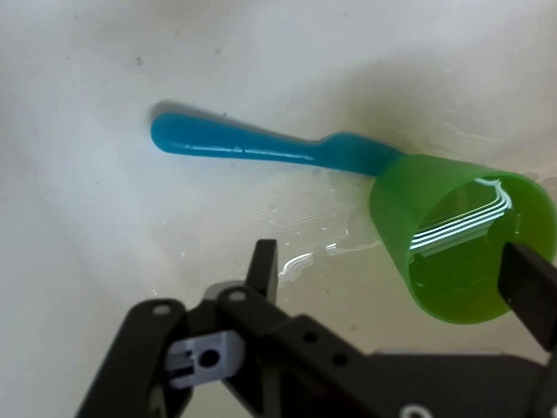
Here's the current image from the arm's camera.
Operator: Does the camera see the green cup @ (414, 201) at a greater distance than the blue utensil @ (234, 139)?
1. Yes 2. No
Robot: 2. No
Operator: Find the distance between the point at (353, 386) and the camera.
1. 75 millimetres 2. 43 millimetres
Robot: 1. 75 millimetres
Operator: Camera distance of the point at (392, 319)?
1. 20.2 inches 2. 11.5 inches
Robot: 2. 11.5 inches
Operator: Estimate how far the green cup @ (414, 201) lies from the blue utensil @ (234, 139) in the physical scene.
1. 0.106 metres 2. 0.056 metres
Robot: 1. 0.106 metres
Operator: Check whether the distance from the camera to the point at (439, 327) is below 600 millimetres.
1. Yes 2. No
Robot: 1. Yes
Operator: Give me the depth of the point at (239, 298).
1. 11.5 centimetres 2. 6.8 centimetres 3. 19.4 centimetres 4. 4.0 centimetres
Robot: 1. 11.5 centimetres
